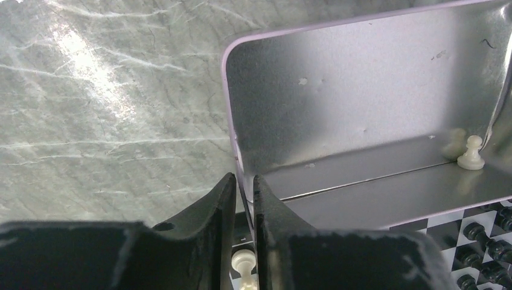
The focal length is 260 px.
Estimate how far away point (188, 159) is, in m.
0.17
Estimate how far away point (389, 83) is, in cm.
16.8
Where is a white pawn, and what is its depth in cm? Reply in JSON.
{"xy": [470, 161], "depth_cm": 19.3}
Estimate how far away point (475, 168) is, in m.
0.19
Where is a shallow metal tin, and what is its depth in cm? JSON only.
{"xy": [354, 92], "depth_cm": 16.6}
